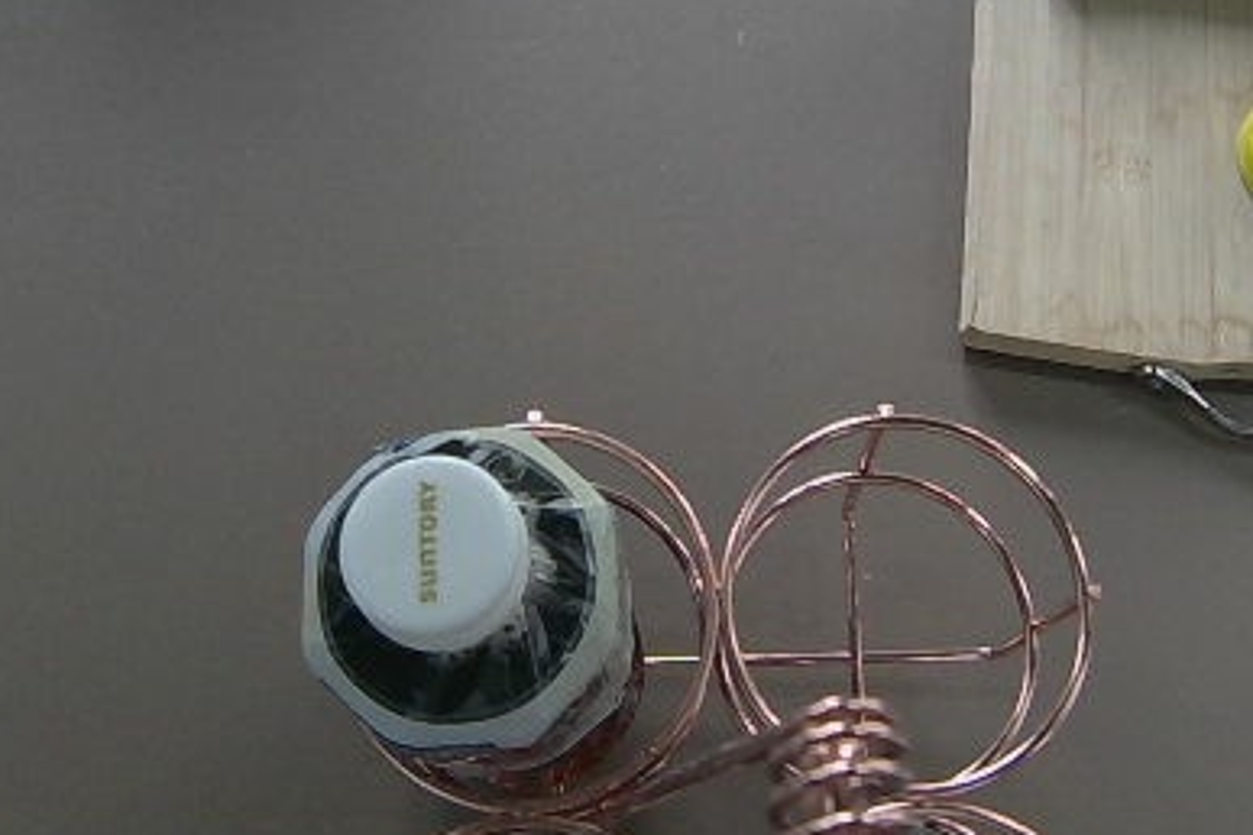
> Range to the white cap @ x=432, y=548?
Roughly 29.2cm.
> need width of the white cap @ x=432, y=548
Roughly 3.8cm.
